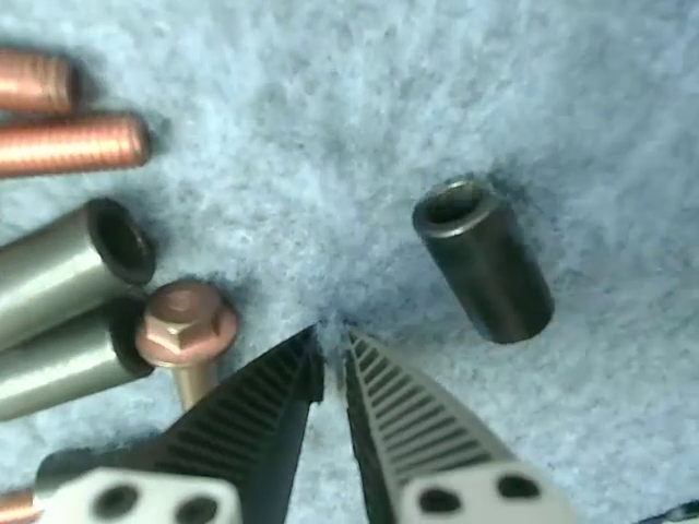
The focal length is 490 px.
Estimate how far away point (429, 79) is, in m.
0.085
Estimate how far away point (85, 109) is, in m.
0.084
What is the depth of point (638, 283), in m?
0.117
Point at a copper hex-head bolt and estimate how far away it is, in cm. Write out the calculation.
Location: (188, 328)
Edges: (153, 365), (227, 305)
Span in pixels = √((227 - 153)² + (365 - 305)²) = 95 px
True span ≈ 1.8 cm
Distance = focal length · true span / span in pixels = 490 · 1.8 / 95 = 9.3 cm
